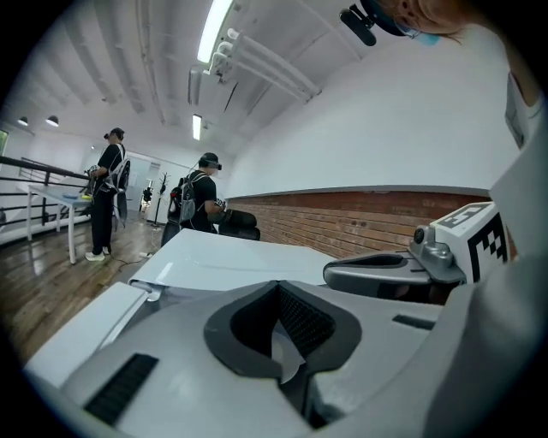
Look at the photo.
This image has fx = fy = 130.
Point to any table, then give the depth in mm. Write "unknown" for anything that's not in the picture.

(231,258), 206 millimeters

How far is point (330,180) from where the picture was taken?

About 972 millimeters.

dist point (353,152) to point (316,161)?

About 370 millimeters.

